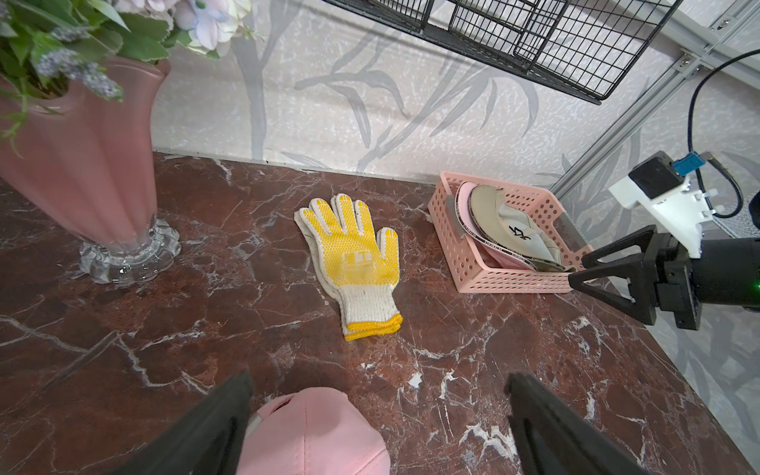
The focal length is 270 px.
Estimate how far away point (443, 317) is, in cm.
41.0
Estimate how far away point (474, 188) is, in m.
0.466
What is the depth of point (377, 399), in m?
0.313
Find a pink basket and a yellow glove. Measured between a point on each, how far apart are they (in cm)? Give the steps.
Pink basket: at (476, 278), depth ≈ 40.7 cm
Yellow glove: at (354, 261), depth ≈ 40.3 cm
Gap across the image ≈ 18.6 cm
Depth gap = 40.7 − 40.3 = 0.4 cm
Total distance = √(gap across the image² + depth gap²) = √(18.6² + 0.4²) = 18.6 cm
